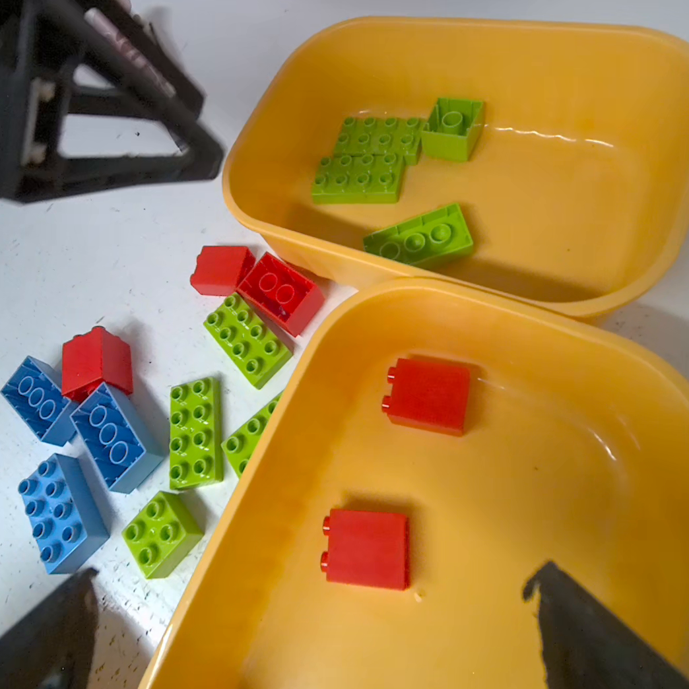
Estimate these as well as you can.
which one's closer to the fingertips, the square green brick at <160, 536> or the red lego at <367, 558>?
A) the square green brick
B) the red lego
B
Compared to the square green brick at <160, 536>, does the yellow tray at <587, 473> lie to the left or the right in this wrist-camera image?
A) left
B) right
B
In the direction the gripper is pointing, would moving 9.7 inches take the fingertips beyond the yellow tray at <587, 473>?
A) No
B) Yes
B
